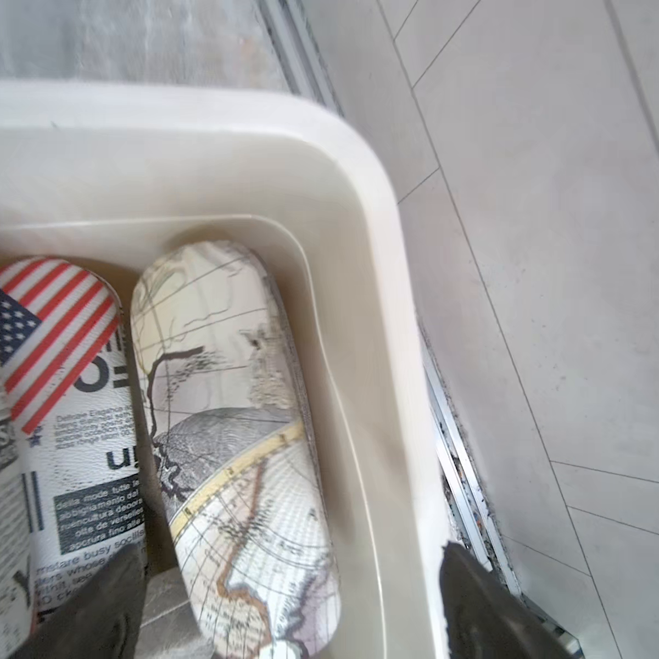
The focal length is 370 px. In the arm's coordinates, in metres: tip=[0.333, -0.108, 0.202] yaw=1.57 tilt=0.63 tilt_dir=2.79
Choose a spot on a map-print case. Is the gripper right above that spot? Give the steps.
Map-print case: pixel (231, 399)
Spot straight below the gripper: (258, 508)
Offset right in the picture: about -0.011 m
Offset up in the picture: about 0.038 m
Picture right, in the arm's axes = (cos(yaw), sin(yaw)) = (cos(1.57), sin(1.57)) = (0.001, 1.000)
Picture up, in the arm's axes = (-sin(yaw), cos(yaw)) = (-1.000, 0.001)
Move = offset right * picture right + offset up * picture up = -0.011 * (0.001, 1.000) + 0.038 * (-1.000, 0.001) = (-0.038, -0.011) m
Target = tip + move = (0.333, -0.108) + (-0.038, -0.011) = (0.295, -0.119) m
Distance to move = sqrt((-0.038)^2 + (-0.011)^2) = 0.040 m
Lined up (within 0.02 m)? 0.040 >= 0.02, so no
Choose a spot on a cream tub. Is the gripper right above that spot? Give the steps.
Cream tub: pixel (345, 149)
Spot straight below the gripper: (258, 508)
Offset right in the picture: about 0.022 m
Offset up in the picture: about 0.116 m
Picture right, in the arm's axes = (cos(yaw), sin(yaw)) = (cos(1.57), sin(1.57)) = (0.001, 1.000)
Picture up, in the arm's axes = (-sin(yaw), cos(yaw)) = (-1.000, 0.001)
Move = offset right * picture right + offset up * picture up = 0.022 * (0.001, 1.000) + 0.116 * (-1.000, 0.001) = (-0.116, 0.022) m
Target = tip + move = (0.333, -0.108) + (-0.116, 0.022) = (0.217, -0.086) m
Distance to move = sqrt((-0.116)^2 + 0.022^2) = 0.118 m
Lined up (within 0.02 m)? 0.118 >= 0.02, so no
